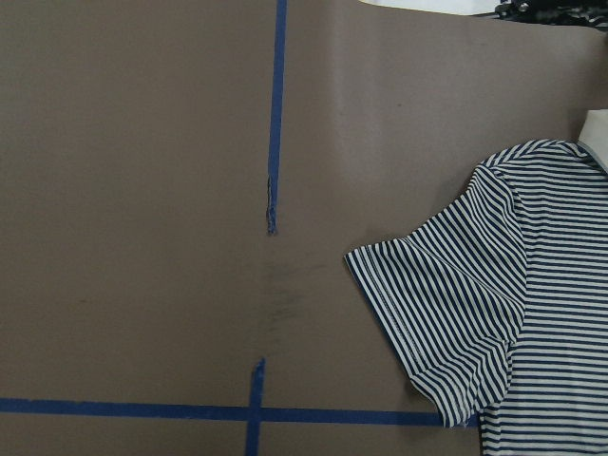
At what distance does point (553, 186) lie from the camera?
0.431m

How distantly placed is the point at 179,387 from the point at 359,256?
7.19 inches

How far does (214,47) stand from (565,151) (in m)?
0.364

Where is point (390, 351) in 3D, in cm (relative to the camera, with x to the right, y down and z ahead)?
(7.3, 10.2, 37.4)

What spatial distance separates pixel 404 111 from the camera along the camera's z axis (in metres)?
0.436

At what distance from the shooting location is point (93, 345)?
34.7 cm

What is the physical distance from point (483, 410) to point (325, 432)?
0.441ft

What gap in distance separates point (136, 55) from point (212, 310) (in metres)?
0.252

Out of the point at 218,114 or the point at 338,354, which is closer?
the point at 338,354

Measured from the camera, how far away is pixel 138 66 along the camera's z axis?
41.6cm

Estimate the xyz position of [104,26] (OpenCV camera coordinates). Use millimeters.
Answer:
(-191, -196, 423)

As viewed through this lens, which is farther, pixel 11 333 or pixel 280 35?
pixel 280 35

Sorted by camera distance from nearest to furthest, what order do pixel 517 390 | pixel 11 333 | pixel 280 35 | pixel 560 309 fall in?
pixel 11 333 → pixel 517 390 → pixel 560 309 → pixel 280 35

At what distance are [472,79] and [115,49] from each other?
355mm

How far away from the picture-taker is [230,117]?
412mm

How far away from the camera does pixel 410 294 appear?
1.269 ft

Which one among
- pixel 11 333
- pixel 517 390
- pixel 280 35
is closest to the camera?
pixel 11 333

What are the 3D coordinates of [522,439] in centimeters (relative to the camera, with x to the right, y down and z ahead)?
(18.0, 17.3, 36.5)

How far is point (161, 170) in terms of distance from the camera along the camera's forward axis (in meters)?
0.391

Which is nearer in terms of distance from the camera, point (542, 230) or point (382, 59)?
point (542, 230)

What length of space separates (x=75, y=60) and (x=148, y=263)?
0.208 m

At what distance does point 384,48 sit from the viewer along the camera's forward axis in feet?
1.485

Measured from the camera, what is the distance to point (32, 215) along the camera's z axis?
0.368m
